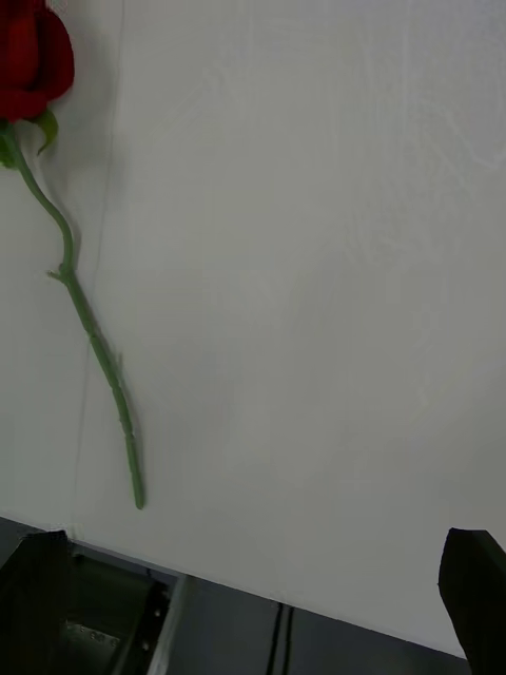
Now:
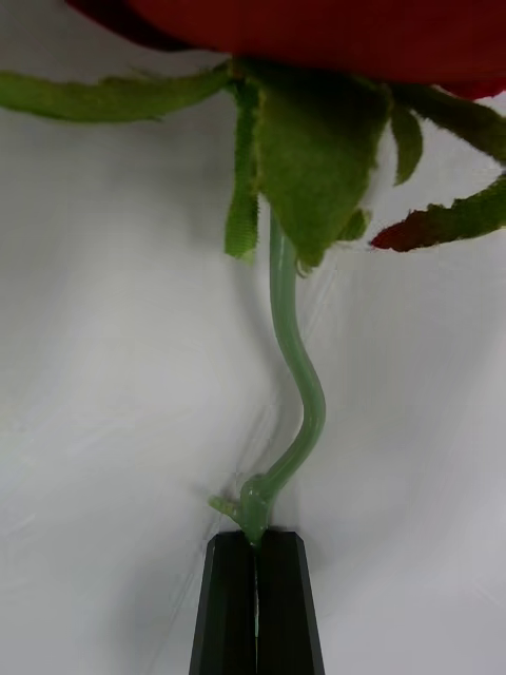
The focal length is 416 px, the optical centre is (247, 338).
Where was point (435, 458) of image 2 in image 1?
[186, 182]
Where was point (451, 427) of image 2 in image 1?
[189, 165]
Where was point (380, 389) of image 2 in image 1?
[151, 149]
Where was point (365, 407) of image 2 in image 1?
[148, 160]
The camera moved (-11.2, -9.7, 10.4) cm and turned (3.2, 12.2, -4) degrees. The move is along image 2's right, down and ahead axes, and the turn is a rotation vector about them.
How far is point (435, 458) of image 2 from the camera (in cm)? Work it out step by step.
Match in image 1: (186, 182)
Lens distortion: small
Corrected for the turn = (186, 182) rotated by (-3.2, -12.2, 4) degrees = (104, 193)
Shift in x = 104 - 435 = -331 px
Pixels from centre = 104 - 247 = -143 px
Depth = (focal length × move right - pixels from centre × move ahead) / shift = (416 × (-11.2) - (-143) × 10.4) / (-331) = (-4659.2 - (-1487.2)) / (-331) = -3172 / (-331) = 9.6 cm
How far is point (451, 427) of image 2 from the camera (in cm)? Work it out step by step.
Match in image 1: (189, 165)
Lens distortion: small
Corrected for the turn = (189, 165) rotated by (-3.2, -12.2, 4) degrees = (109, 177)
Shift in x = 109 - 451 = -342 px
Pixels from centre = 109 - 247 = -138 px
Depth = (focal length × move right - pixels from centre × move ahead) / shift = (416 × (-11.2) - (-138) × 10.4) / (-342) = (-4659.2 - (-1435.2)) / (-342) = -3224 / (-342) = 9.4 cm
